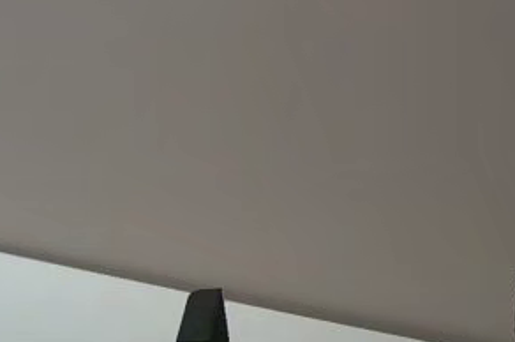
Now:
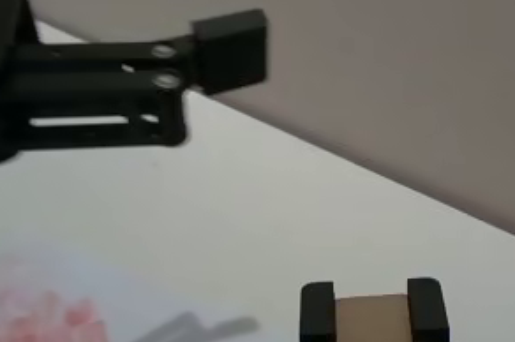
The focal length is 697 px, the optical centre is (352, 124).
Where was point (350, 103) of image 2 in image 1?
[52, 213]
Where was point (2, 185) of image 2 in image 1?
out of view
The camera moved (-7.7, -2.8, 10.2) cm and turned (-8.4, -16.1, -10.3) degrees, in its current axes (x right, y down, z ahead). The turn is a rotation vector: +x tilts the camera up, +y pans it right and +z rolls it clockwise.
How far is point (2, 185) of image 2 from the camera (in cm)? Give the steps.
In image 1: out of view, so can't triangulate
Estimated depth ≈ 45.3 cm
